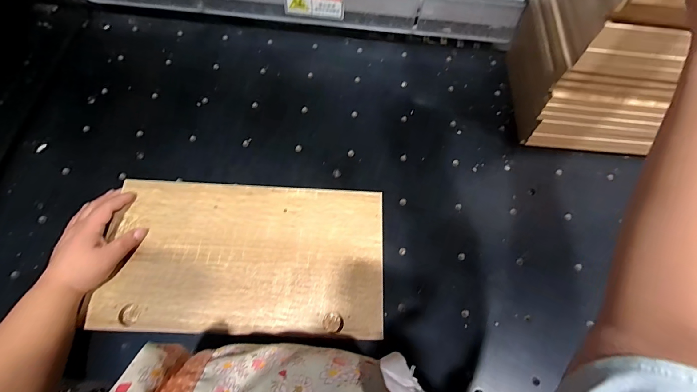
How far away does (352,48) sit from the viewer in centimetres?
64.4

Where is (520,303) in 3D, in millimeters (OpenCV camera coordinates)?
(231, 144, 465)

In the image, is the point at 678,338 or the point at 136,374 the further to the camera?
the point at 136,374

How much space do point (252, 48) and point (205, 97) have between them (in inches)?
5.22

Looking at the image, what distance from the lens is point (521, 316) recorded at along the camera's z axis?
457 mm

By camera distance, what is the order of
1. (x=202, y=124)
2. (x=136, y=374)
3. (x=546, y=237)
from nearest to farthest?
(x=136, y=374), (x=546, y=237), (x=202, y=124)

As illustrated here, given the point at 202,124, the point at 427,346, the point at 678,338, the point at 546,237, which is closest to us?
the point at 678,338

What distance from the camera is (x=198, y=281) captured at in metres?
0.442

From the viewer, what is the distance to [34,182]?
50.8 cm

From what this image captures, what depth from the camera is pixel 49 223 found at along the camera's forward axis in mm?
487

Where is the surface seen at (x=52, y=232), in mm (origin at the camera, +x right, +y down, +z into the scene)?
(-409, 50, 479)

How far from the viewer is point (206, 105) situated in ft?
1.890

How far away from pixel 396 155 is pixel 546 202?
0.776ft

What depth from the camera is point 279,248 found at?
462 millimetres

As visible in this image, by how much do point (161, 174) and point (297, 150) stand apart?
20.8 cm

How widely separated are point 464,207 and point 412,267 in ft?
0.404

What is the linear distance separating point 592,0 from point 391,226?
1.163 feet

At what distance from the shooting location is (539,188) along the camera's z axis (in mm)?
536

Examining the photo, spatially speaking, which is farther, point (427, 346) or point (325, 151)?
point (325, 151)

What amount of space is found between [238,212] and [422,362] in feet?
1.018

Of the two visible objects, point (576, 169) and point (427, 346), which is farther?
point (576, 169)

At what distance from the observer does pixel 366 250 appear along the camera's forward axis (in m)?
0.467

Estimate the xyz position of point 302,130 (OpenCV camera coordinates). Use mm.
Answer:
(-76, -107, 564)
